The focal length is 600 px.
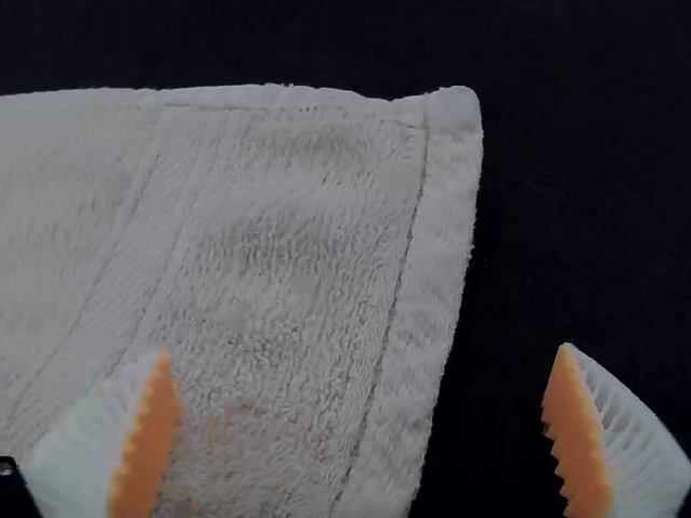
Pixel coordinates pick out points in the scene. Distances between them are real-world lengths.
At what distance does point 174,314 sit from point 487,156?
8.8 cm

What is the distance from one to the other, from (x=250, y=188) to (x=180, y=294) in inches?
1.30

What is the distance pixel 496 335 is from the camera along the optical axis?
4.95 inches

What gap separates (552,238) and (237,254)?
0.247ft

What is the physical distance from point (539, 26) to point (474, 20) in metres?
0.022

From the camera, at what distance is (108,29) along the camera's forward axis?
212mm

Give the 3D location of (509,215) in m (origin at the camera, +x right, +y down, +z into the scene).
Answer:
(0.040, -0.011, 0.140)

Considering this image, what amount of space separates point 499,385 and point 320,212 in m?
0.059

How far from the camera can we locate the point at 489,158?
14.9cm

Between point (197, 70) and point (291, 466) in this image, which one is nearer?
point (291, 466)

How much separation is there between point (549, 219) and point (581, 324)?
1.11 inches

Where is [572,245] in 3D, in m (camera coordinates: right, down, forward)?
(0.054, -0.003, 0.133)

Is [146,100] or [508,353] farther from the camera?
[146,100]

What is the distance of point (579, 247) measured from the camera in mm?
133

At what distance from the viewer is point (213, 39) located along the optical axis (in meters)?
0.193

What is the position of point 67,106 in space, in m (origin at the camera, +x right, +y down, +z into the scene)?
(-0.099, -0.055, 0.184)

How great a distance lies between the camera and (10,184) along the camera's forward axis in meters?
0.168

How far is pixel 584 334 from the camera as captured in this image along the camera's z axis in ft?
0.401

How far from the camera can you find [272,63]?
180mm

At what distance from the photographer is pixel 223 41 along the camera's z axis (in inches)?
7.54
